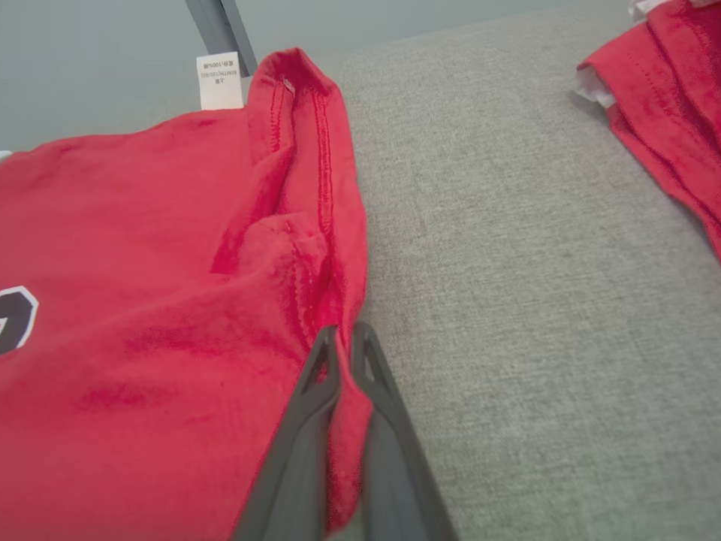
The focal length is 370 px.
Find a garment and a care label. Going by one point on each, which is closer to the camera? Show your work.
Garment: pixel (126, 271), depth ≈ 14.8 cm
Care label: pixel (220, 76), depth ≈ 23.8 cm
Comparison: 14.8 < 23.8
Closer to the camera: garment
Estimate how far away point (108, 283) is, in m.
0.144
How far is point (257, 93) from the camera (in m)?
0.183
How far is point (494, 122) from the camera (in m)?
0.171
